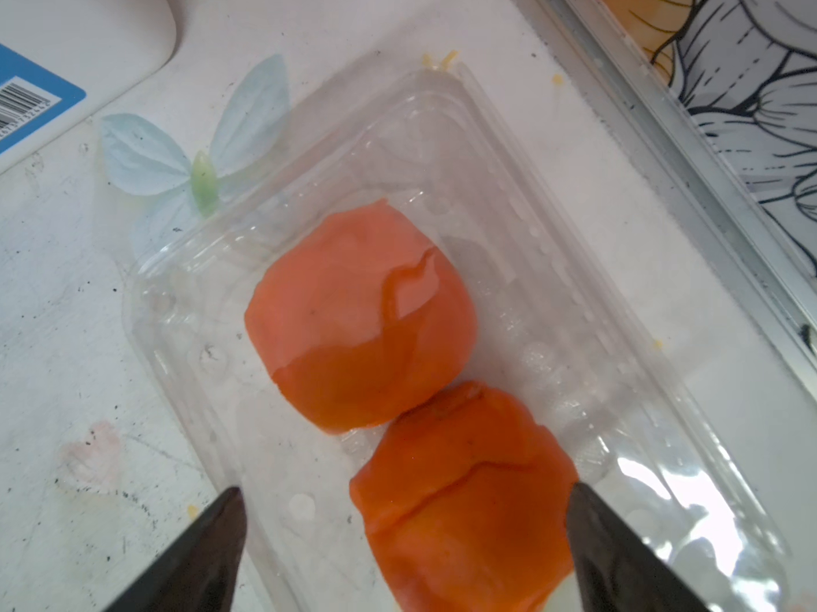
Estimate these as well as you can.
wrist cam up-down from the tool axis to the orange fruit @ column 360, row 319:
up: 1.9 cm
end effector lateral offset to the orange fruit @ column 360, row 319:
left: 1.5 cm
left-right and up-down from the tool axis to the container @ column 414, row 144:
right: 0.4 cm; up: 5.8 cm
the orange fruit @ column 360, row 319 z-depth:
12.9 cm
